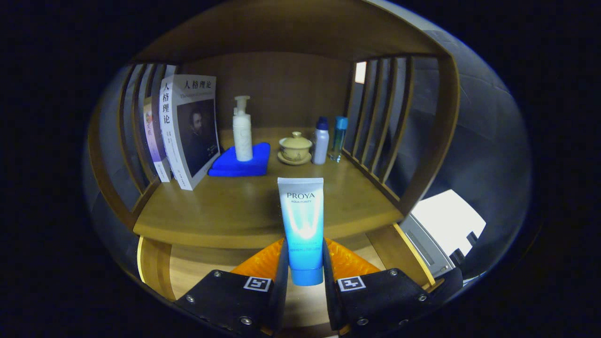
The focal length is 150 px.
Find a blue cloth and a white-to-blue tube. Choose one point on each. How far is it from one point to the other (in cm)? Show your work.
Blue cloth: at (228, 167), depth ≈ 31.6 cm
White-to-blue tube: at (301, 190), depth ≈ 12.4 cm
Difference in the image plane ≈ 17.3 cm
Depth difference = 31.6 - 12.4 = 19.2 cm
Straight-line distance = √(difference in the image plane² + depth difference²) = √(17.3² + 19.2²) = 25.8 cm
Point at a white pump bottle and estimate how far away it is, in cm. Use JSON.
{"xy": [242, 137], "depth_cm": 32.2}
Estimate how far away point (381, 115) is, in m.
0.307
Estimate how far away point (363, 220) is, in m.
0.239
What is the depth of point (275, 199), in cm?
27.3
